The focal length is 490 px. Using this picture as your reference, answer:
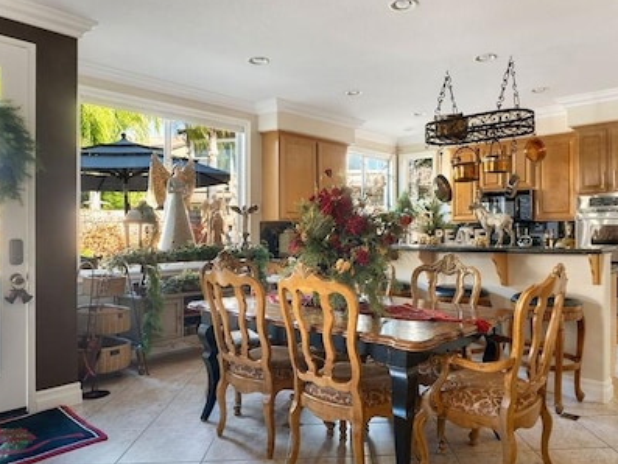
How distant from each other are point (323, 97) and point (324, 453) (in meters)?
3.86

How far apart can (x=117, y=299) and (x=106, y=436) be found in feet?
6.04

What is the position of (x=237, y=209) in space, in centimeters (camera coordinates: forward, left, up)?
(558, 79, 26)

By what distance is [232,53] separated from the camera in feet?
13.7

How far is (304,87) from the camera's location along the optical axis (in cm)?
510

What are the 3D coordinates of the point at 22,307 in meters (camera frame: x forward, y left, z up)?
(3.41, 1.86, -0.49)

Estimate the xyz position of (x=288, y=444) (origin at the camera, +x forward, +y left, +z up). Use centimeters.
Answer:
(286, 11, -123)

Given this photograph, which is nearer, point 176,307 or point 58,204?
point 58,204

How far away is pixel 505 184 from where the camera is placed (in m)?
6.05

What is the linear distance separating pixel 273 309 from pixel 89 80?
2958 mm

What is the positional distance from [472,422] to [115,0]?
10.8 ft

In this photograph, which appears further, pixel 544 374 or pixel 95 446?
pixel 95 446

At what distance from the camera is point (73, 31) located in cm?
360

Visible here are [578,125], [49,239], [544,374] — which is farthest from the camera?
[578,125]

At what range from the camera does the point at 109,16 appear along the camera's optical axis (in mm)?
3502

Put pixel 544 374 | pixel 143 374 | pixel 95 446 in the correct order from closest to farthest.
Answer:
1. pixel 544 374
2. pixel 95 446
3. pixel 143 374

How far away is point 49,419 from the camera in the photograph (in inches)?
131

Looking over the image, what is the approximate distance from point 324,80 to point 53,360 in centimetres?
331

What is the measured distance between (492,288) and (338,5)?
2.50m

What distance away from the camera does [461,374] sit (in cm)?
245

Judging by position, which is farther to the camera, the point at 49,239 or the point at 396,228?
the point at 49,239

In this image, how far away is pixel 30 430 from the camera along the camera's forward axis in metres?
3.17

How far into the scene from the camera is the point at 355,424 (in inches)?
88.8
